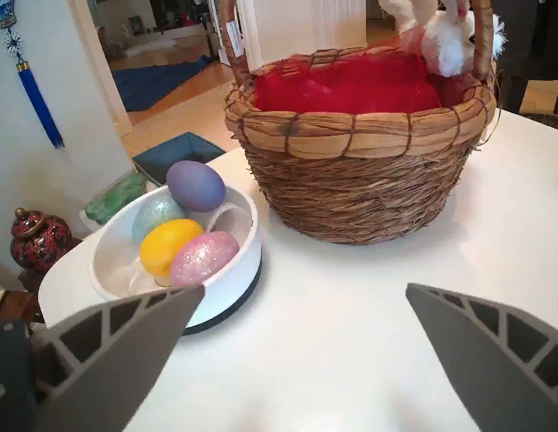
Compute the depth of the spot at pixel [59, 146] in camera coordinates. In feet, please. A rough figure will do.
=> roughly 4 feet
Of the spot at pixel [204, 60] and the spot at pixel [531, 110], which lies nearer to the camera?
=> the spot at pixel [531, 110]
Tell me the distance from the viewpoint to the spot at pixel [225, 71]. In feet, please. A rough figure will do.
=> roughly 12 feet
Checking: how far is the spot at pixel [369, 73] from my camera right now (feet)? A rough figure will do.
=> roughly 1 foot
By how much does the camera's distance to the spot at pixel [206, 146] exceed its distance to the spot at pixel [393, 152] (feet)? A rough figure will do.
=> roughly 4 feet
